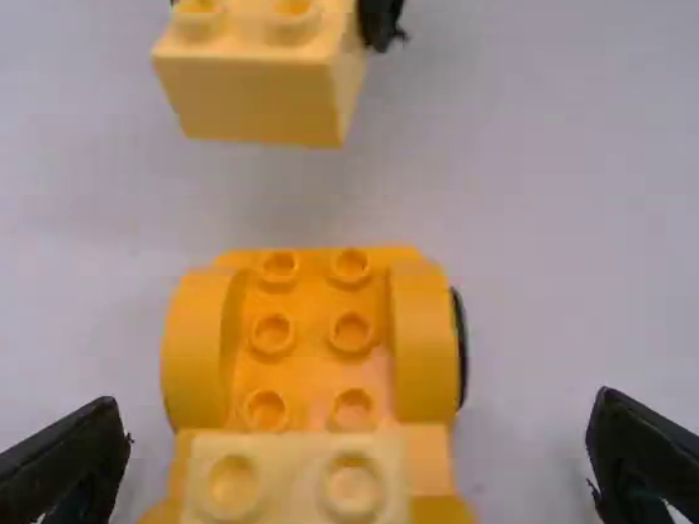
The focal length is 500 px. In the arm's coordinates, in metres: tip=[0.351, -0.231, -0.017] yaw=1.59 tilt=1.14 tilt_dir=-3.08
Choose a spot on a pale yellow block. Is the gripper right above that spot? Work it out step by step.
Pale yellow block: pixel (296, 489)
Where the gripper would land: (355, 419)
Gap right in the image ≈ -0.006 m
Gap up in the image ≈ -0.017 m
Image right, in the arm's axes = (cos(yaw), sin(yaw)) = (cos(1.59), sin(1.59)) = (-0.019, 1.000)
Image up, in the arm's axes = (-sin(yaw), cos(yaw)) = (-1.000, -0.019)
Move = gap right * image right + gap up * image up = -0.006 * (-0.019, 1.000) + (-0.017) * (-1.000, -0.019) = (0.017, -0.006) m
New position = tip + move = (0.351, -0.231) + (0.017, -0.006) = (0.368, -0.237) m
Length of the move = sqrt(0.017^2 + (-0.006)^2) = 0.018 m
Lined up (within 0.02 m)? 0.018 < 0.02, so yes
